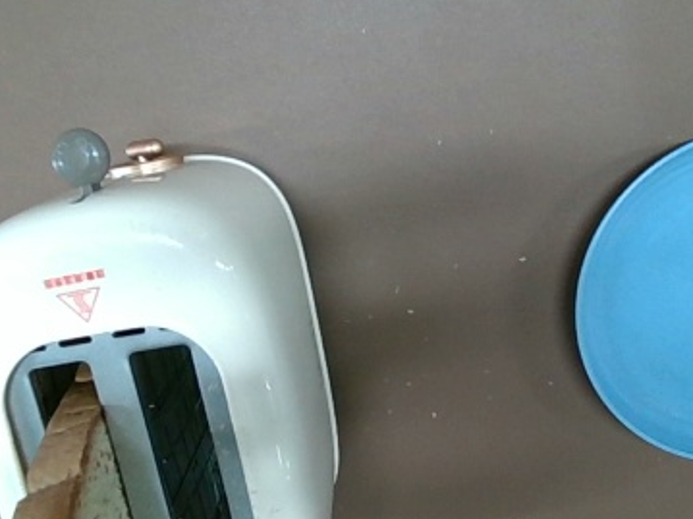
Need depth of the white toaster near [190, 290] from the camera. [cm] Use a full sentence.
In this image, the depth of the white toaster near [190, 290] is roughly 28.1 cm.
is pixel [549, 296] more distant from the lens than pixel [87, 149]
yep
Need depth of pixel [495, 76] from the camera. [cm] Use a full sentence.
Pixel [495, 76] has a depth from the camera of 42.2 cm.
